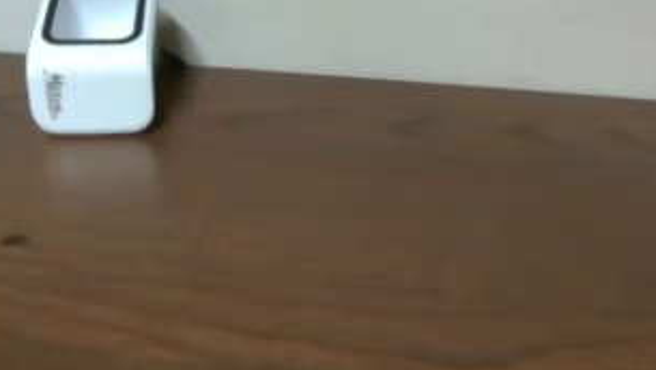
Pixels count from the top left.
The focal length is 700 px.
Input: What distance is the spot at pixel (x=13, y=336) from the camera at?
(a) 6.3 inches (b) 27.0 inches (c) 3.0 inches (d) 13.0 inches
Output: d
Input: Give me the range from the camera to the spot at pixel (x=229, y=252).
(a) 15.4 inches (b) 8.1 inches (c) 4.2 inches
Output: a
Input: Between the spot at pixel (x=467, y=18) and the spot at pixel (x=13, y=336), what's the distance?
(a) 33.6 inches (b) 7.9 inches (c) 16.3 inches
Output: c
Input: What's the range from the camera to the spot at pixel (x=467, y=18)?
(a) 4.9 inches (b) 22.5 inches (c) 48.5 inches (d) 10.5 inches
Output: b
